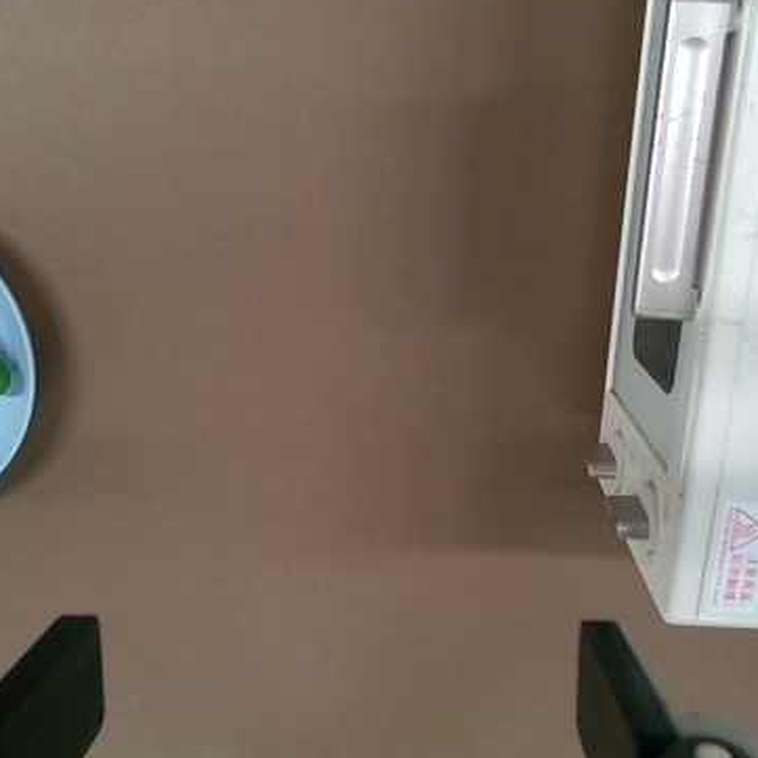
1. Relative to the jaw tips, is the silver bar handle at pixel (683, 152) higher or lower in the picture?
higher
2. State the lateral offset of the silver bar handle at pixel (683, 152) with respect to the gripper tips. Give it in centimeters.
12.2 to the right
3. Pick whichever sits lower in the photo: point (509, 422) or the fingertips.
the fingertips
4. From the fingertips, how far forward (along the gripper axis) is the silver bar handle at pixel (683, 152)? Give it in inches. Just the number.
7.5
